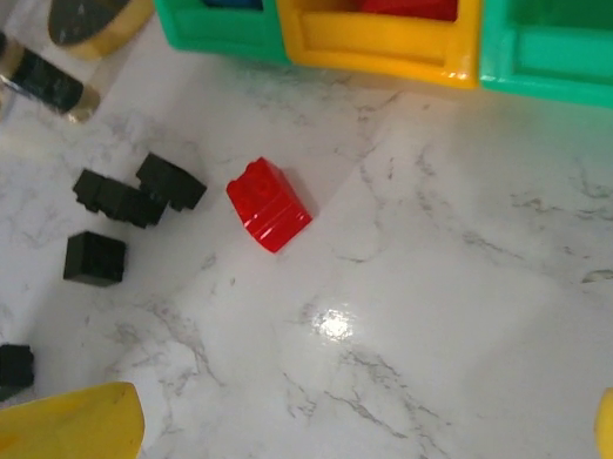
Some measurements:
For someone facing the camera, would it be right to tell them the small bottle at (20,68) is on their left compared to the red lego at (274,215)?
no
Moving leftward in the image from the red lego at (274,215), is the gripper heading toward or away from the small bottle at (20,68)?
toward
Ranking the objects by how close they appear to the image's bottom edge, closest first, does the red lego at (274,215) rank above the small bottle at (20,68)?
yes
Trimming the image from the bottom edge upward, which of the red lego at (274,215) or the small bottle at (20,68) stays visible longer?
the small bottle
